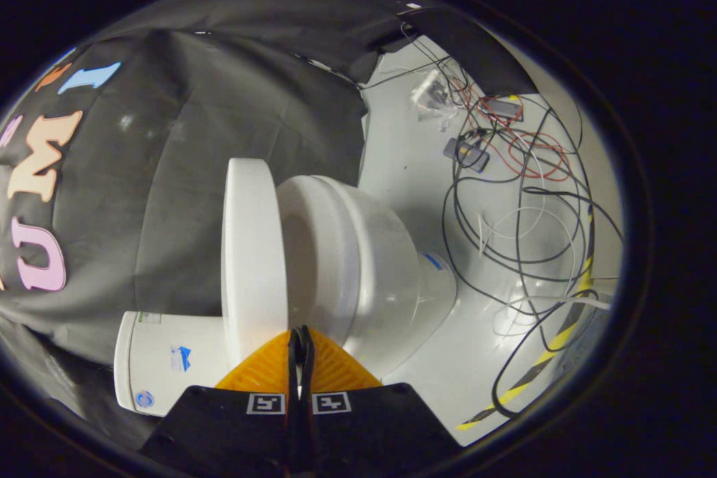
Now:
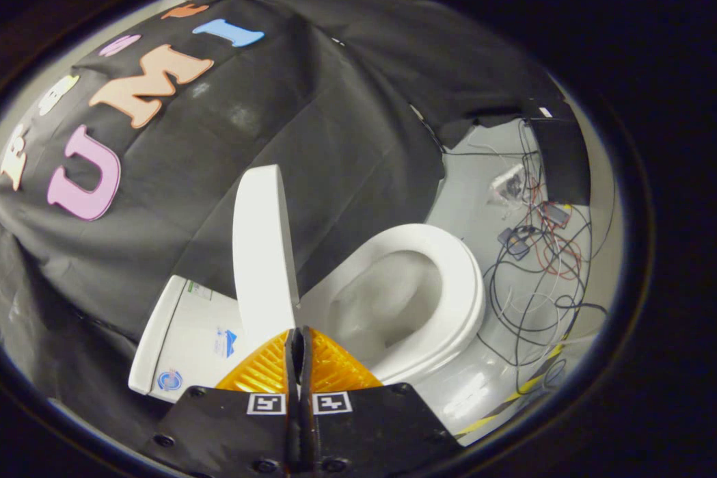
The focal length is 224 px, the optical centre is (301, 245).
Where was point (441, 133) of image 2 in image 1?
[352, 73]
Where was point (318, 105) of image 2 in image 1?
[191, 100]
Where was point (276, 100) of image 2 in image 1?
[149, 116]
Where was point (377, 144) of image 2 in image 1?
[269, 108]
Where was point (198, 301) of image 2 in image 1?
[149, 327]
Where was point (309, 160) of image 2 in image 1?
[202, 154]
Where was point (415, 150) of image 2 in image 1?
[317, 97]
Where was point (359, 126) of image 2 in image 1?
[242, 100]
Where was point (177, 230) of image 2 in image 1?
[122, 268]
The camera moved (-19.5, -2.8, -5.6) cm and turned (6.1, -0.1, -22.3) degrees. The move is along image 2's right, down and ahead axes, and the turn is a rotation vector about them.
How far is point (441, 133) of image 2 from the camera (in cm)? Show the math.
In image 1: (352, 73)
Lens distortion: too large to triangulate
Depth ≈ 87.2 cm
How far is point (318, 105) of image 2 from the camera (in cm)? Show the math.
In image 1: (191, 100)
Lens distortion: too large to triangulate
Depth ≈ 63.1 cm
